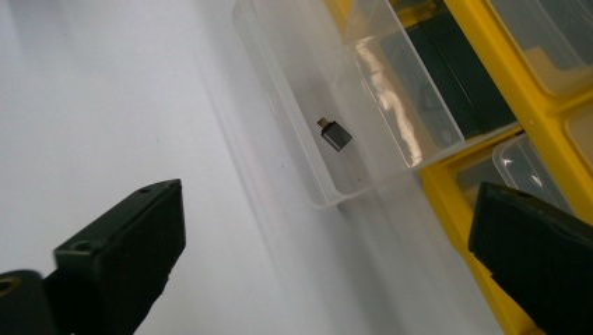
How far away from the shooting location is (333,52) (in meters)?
0.262

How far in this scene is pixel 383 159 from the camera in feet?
0.797

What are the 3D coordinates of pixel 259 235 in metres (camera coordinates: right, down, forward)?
(-0.027, 0.051, 0.231)

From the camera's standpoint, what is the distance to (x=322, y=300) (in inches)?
8.71

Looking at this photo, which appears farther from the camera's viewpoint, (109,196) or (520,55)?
(109,196)

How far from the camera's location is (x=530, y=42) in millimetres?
128

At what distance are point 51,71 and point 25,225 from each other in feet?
0.423

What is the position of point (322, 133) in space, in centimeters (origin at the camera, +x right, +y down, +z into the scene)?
(2.0, -2.5, 22.0)

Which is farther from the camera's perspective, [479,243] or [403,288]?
[403,288]

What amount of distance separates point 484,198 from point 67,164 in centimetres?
28.3

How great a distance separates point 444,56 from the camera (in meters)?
0.236

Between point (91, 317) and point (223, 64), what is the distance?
0.769ft

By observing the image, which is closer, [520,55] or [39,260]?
[520,55]

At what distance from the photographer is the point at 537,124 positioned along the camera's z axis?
0.420 feet

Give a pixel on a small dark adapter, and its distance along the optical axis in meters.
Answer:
(336, 133), 0.217 meters

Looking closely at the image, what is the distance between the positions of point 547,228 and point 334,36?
237 millimetres

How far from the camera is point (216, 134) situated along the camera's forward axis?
0.809 feet

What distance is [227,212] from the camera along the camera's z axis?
0.768ft
